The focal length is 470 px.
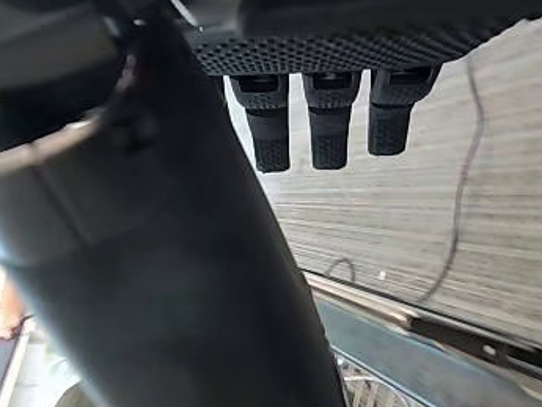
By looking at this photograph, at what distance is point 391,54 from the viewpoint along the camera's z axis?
7.7 centimetres

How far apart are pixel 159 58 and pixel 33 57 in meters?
0.014

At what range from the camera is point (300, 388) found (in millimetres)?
73

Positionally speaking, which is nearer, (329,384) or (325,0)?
(325,0)

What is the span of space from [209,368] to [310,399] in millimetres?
19

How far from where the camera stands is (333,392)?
0.259ft

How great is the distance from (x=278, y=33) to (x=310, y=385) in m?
0.053

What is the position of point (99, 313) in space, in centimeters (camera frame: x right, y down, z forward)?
(-2.1, 1.4, 6.0)

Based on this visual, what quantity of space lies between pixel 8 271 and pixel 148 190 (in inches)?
0.74

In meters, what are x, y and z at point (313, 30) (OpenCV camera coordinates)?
(0.005, -0.022, 0.061)

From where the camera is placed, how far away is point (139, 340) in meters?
0.062

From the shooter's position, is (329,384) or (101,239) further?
(329,384)

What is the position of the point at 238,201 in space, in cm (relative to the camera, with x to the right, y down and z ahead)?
(-0.5, 0.0, 6.5)

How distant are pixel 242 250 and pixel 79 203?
0.070ft

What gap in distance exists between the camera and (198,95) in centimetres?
6.1

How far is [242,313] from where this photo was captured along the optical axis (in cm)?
6.6

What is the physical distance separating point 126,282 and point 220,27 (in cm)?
3.4

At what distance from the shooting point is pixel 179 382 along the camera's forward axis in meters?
0.066

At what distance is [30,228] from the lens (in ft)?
0.179

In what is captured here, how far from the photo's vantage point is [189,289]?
0.062 metres
